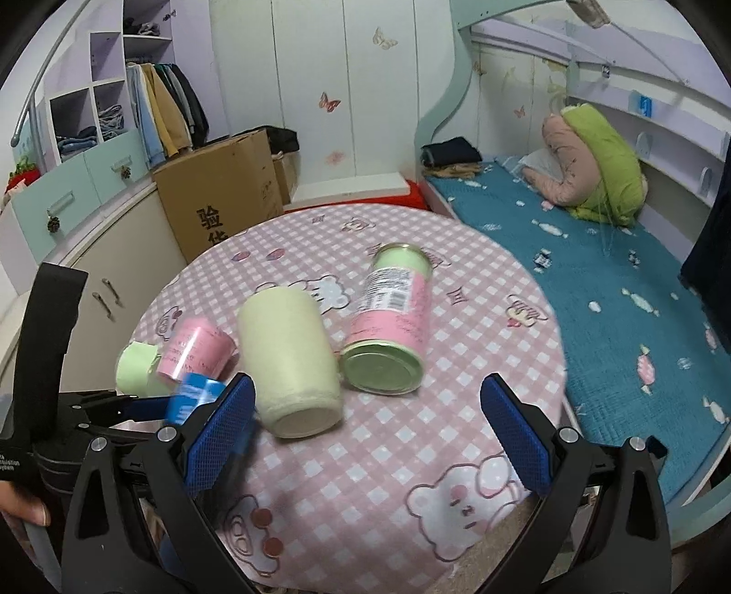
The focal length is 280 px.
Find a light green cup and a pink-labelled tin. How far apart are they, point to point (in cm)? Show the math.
Light green cup: pixel (135, 370), depth ≈ 19.9 cm
Pink-labelled tin: pixel (389, 325), depth ≈ 19.9 cm
Offset in the image plane ≈ 24.5 cm
Depth offset = 19.9 − 19.9 = 0.0 cm
Straight-line distance = √(offset in the image plane² + depth offset²) = √(24.5² + 0.0²) = 24.5 cm
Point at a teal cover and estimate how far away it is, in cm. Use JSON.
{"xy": [594, 283], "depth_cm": 69.2}
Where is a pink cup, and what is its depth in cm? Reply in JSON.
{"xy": [194, 350], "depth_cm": 21.4}
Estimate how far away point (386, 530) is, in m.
0.143
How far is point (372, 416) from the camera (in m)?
0.216
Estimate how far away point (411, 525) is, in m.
0.144
